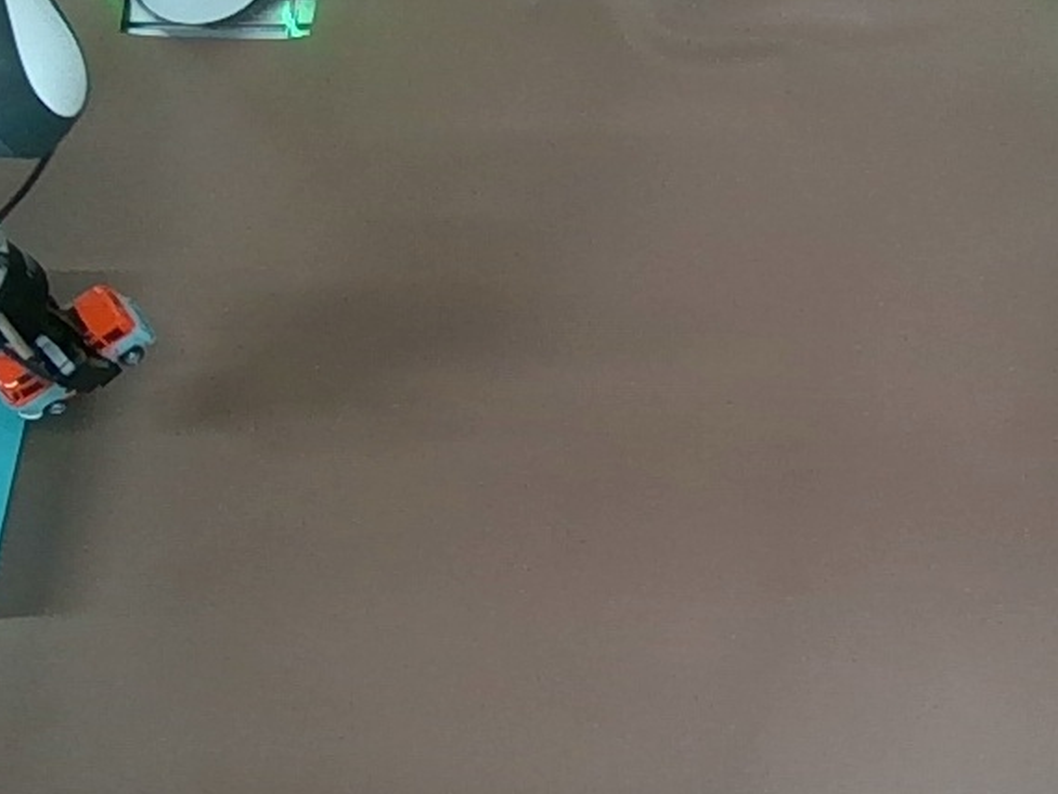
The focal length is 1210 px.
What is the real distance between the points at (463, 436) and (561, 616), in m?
0.193
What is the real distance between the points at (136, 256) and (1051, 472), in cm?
89.1
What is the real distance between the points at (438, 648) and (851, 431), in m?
0.417
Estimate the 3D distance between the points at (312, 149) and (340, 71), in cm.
9.0
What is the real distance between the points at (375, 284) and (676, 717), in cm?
49.9
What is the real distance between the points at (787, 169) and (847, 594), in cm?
43.0
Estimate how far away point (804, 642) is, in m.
1.054
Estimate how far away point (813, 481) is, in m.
1.097
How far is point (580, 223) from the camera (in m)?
1.182
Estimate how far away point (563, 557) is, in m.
1.074
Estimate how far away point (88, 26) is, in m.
1.250
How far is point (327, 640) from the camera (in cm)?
105.2
